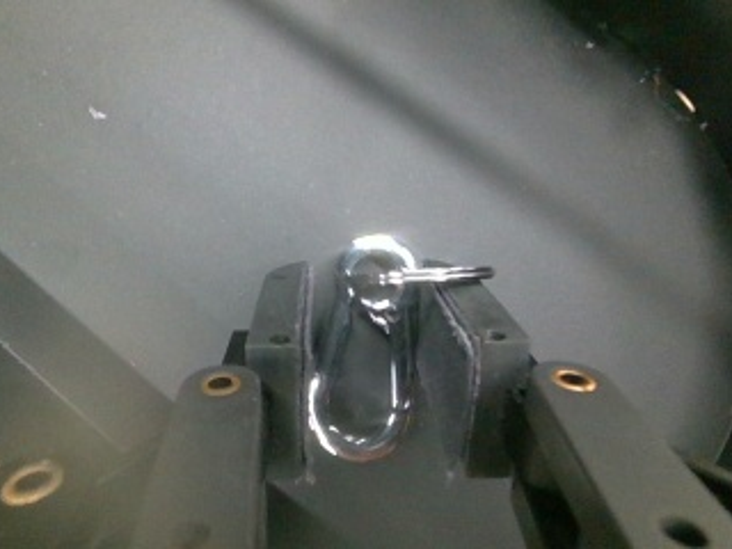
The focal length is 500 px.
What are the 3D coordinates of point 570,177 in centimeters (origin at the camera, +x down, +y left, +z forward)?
(-2.3, -4.8, 12.1)

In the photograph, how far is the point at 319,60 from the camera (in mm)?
118

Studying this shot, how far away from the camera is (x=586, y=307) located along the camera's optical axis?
0.393 feet

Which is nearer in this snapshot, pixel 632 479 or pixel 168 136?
pixel 632 479

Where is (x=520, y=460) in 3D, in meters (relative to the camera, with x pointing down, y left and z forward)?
(0.026, -0.022, 0.073)

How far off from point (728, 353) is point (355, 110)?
10.3 cm

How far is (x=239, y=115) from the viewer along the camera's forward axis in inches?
4.58

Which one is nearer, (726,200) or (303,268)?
(303,268)

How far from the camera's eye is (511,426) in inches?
2.94

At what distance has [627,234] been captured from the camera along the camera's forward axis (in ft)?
0.398

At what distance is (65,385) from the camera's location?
0.361 feet

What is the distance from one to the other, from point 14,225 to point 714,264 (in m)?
0.165

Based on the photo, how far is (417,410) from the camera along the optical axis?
9.6 centimetres

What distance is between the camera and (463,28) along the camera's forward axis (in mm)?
121

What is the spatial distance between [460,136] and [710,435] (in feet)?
0.293

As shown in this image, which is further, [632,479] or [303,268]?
[303,268]

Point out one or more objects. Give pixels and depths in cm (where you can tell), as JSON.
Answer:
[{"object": "tray floor", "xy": [181, 138], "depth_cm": 11.5}, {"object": "small key ring", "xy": [456, 273]}, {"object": "silver carabiner", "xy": [355, 261], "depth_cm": 9.9}]
